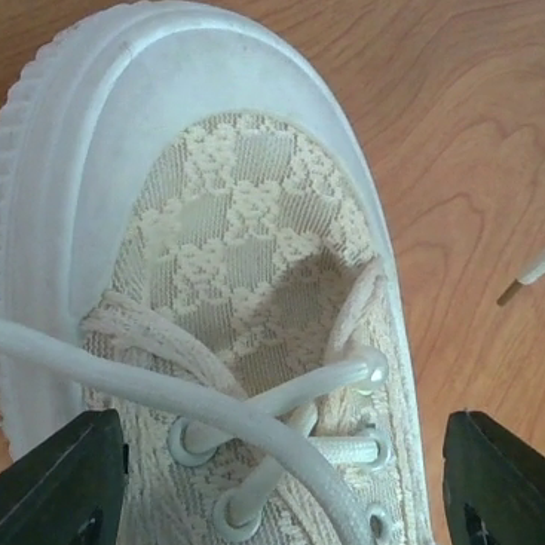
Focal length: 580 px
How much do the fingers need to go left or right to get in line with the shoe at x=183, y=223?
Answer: 2.1 cm to the left
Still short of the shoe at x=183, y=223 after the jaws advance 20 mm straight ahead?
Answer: Yep
